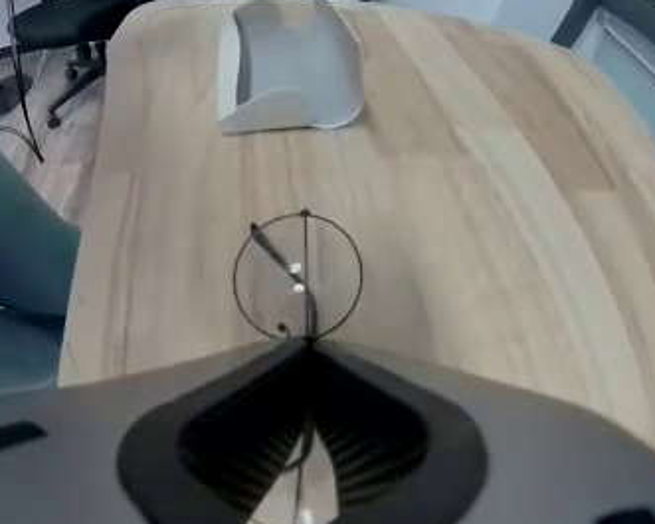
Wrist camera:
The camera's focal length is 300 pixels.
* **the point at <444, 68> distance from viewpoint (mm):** 247
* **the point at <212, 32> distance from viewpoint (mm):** 221
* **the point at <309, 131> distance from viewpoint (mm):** 185
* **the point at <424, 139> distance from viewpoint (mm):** 199
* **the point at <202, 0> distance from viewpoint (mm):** 247
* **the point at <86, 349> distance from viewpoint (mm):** 117
